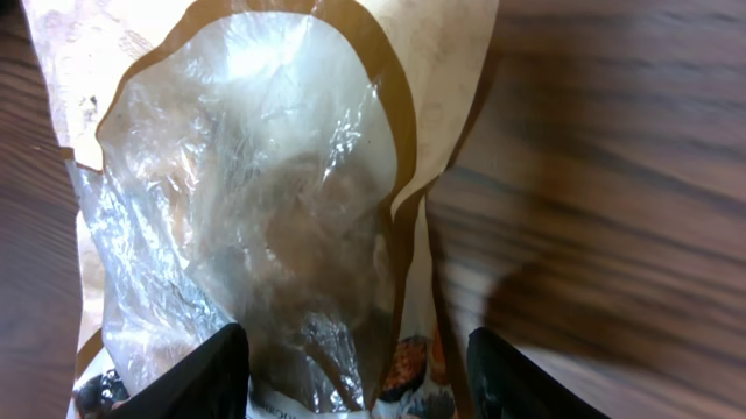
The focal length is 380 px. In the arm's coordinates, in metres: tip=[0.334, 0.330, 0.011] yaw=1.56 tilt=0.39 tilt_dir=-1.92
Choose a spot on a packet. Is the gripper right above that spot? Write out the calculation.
Packet: pixel (278, 121)
Going straight down, the gripper lands at: (368, 346)
Offset right in the picture: about -0.022 m
Offset up in the picture: about 0.055 m
Picture right, in the arm's axes = (cos(yaw), sin(yaw)) = (cos(1.56), sin(1.56)) = (0.011, 1.000)
Picture up, in the arm's axes = (-sin(yaw), cos(yaw)) = (-1.000, 0.011)
Move = offset right * picture right + offset up * picture up = -0.022 * (0.011, 1.000) + 0.055 * (-1.000, 0.011) = (-0.055, -0.021) m
Target = tip + move = (0.334, 0.330) + (-0.055, -0.021) = (0.279, 0.309) m
Length of the move = sqrt((-0.055)^2 + (-0.021)^2) = 0.059 m
Lined up (within 0.02 m)? 0.059 >= 0.02, so no
